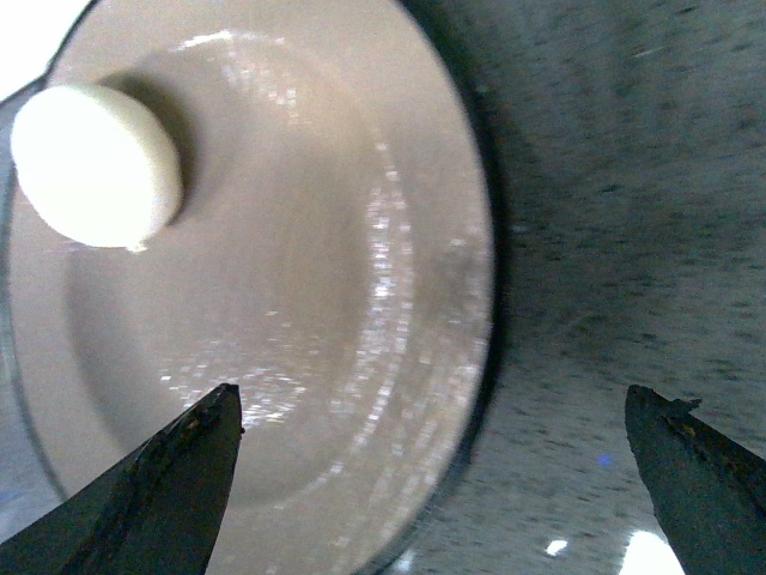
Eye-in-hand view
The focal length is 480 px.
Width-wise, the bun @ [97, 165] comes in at 6.0 cm.
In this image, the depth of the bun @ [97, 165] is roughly 17.3 cm.
